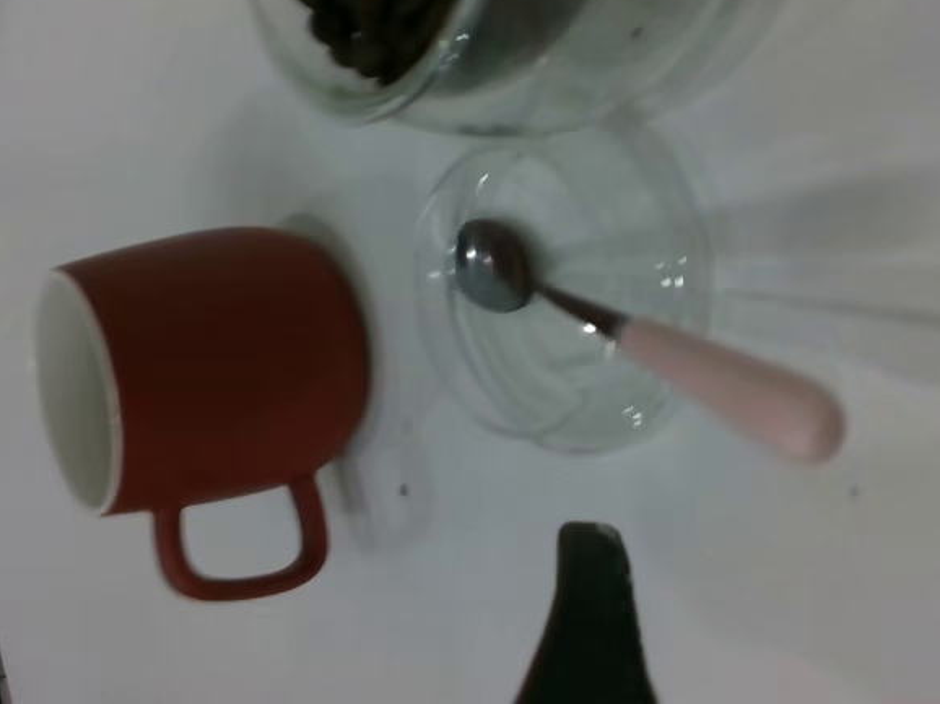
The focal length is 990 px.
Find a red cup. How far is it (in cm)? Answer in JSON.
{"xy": [202, 355], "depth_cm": 29.8}
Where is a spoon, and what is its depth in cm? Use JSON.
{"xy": [766, 402], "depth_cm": 16.8}
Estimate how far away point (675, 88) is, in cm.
22.9
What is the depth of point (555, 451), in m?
0.277
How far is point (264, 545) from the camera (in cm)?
42.7
